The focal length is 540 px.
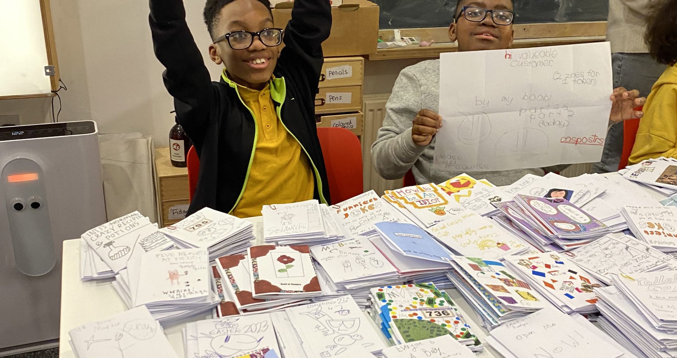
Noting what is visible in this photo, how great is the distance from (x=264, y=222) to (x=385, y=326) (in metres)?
0.44

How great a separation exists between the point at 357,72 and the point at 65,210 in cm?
142

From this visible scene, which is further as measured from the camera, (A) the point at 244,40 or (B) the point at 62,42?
(B) the point at 62,42

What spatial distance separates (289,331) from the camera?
96cm

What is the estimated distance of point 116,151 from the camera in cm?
259

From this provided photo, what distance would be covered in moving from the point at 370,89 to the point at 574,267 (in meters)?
2.07

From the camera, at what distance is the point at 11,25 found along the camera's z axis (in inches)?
85.4

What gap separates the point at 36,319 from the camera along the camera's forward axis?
2076mm

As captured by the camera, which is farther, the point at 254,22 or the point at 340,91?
the point at 340,91

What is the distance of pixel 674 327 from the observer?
36.2 inches

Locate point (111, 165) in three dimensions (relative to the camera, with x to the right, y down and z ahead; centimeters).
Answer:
(-109, -7, 257)

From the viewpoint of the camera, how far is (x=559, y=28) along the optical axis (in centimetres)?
320

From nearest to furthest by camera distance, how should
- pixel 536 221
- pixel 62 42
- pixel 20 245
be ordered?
pixel 536 221 → pixel 20 245 → pixel 62 42

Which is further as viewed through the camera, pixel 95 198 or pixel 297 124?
pixel 95 198

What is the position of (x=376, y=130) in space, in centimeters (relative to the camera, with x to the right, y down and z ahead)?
(21, -28, 303)

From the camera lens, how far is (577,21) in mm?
3242

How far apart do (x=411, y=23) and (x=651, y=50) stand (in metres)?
1.25

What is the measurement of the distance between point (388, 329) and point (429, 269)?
0.19 m

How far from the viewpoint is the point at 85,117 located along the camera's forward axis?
2629 millimetres

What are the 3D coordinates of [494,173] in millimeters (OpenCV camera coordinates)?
(538, -20, 1854)

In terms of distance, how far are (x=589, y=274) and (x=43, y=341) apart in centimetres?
202

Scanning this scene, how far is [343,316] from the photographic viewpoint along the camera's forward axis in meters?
0.99

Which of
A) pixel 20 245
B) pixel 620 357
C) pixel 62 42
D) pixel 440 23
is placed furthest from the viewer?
pixel 440 23
